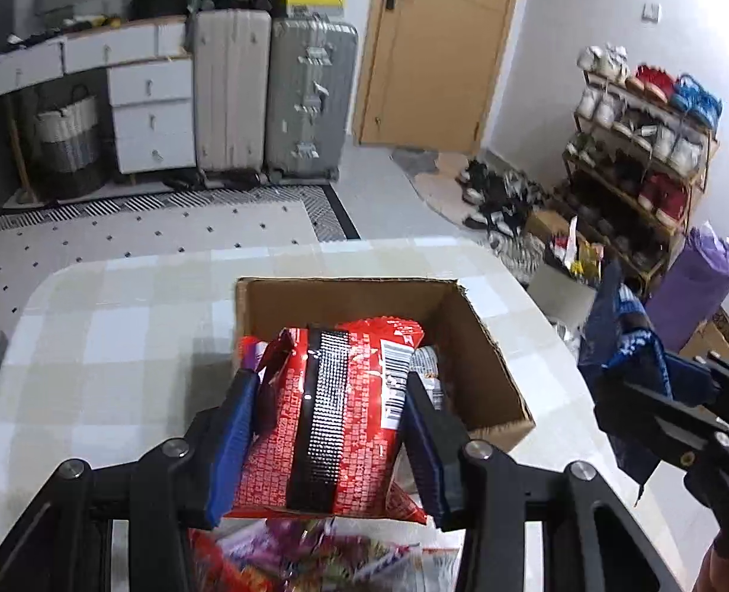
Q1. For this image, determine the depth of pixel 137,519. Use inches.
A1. roughly 1.9in

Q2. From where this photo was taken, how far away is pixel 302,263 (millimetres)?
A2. roughly 503mm

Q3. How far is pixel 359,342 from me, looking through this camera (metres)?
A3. roughly 0.115m

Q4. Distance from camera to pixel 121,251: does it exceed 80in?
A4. no

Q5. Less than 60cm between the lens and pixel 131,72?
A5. no

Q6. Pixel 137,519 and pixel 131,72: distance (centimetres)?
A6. roughly 181.2cm

